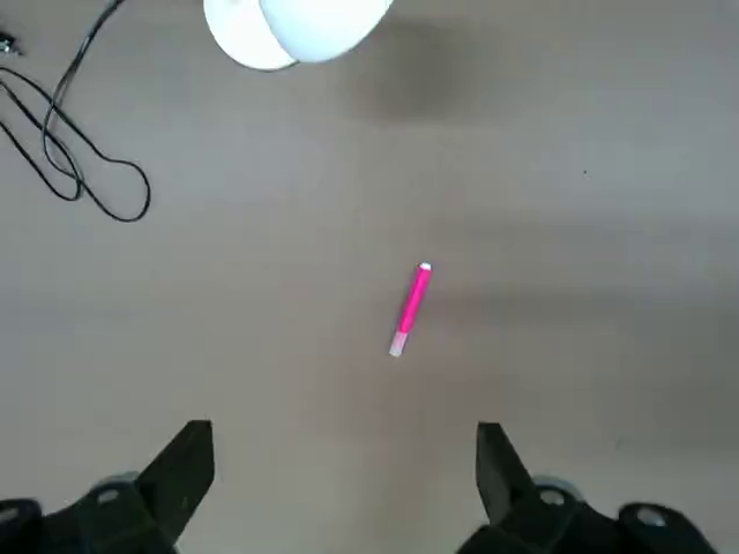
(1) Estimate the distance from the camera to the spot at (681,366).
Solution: Roughly 62.7 cm.
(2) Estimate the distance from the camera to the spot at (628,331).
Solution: Roughly 61.6 cm.
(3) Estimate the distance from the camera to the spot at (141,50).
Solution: Roughly 53.7 cm.
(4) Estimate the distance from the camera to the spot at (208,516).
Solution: Roughly 66.7 cm.
